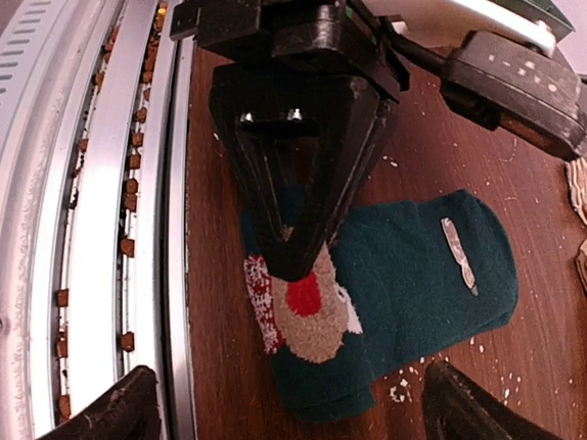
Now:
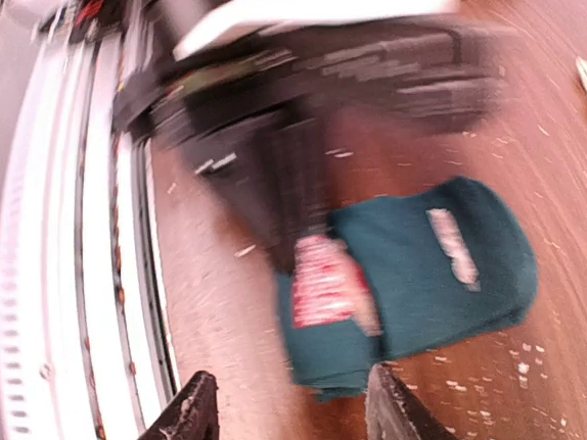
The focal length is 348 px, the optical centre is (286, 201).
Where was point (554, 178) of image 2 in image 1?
[539, 240]
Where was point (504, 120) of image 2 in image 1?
[510, 181]
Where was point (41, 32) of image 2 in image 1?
out of view
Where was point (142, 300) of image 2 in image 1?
[153, 258]
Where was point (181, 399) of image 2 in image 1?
on the gripper
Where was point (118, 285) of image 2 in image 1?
[120, 231]
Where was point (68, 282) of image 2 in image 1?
[47, 209]
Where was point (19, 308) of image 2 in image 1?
out of view
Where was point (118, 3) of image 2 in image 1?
out of view
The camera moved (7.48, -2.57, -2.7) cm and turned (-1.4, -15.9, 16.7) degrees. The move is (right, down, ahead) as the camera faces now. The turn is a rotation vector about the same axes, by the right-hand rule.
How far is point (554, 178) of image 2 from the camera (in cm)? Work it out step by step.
Same point in image 1: (539, 240)
Lens distortion: too large to triangulate
Depth ≈ 19.3 cm
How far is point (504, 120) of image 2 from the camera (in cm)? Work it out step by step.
Same point in image 1: (510, 181)
Lens distortion: too large to triangulate
Depth ≈ 21.6 cm
